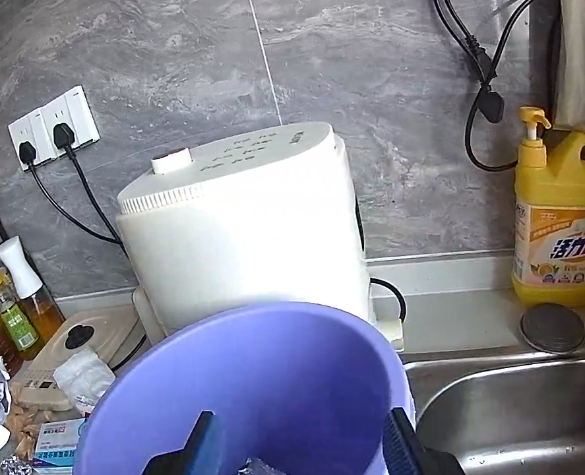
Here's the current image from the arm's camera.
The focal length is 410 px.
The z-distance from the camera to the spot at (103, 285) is sixty-five centimetres.
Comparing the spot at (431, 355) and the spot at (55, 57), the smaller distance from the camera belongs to the spot at (431, 355).
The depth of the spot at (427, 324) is forty-seven centimetres.
